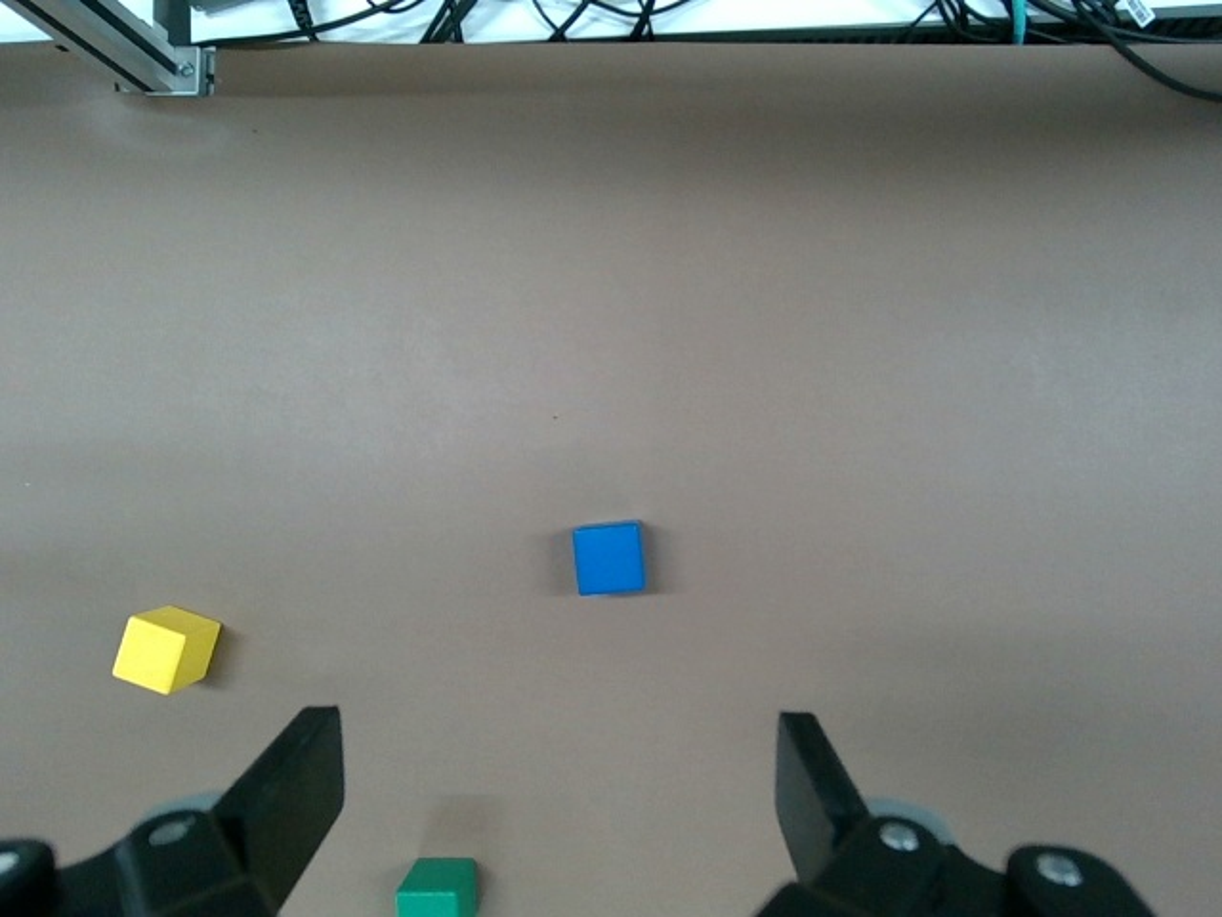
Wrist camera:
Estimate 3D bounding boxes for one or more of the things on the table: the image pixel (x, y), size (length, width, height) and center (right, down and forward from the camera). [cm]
1. yellow cube: [165, 650], [5.7, 5.6, 5.3], [-35.4, 15.2, 59.9] cm

